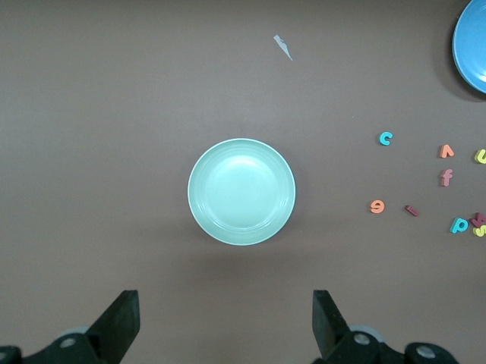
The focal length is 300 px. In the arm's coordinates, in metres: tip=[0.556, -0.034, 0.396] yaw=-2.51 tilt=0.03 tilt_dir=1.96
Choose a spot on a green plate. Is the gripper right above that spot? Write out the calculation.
Green plate: pixel (241, 191)
Going straight down, the gripper lands at: (241, 193)
Gap right in the image ~ 0.001 m
Gap up in the image ~ 0.004 m
Image right, in the arm's axes = (cos(yaw), sin(yaw)) = (cos(-2.51), sin(-2.51)) = (-0.807, -0.590)
Image up, in the arm's axes = (-sin(yaw), cos(yaw)) = (0.590, -0.807)
Move = gap right * image right + gap up * image up = 0.001 * (-0.807, -0.590) + 0.004 * (0.590, -0.807) = (0.002, -0.004) m
Target = tip + move = (0.556, -0.034) + (0.002, -0.004) = (0.558, -0.038) m
Distance to move = sqrt(0.002**2 + (-0.004)**2) = 0.004 m
Lined up (within 0.02 m)? 0.004 < 0.02, so yes
